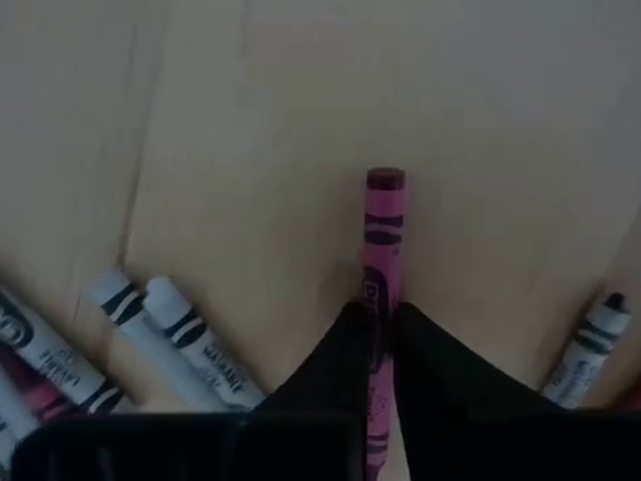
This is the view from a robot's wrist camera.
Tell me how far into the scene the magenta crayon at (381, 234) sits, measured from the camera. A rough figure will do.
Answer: About 0.10 m
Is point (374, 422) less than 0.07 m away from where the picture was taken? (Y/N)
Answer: N
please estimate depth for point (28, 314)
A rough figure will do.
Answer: About 0.11 m
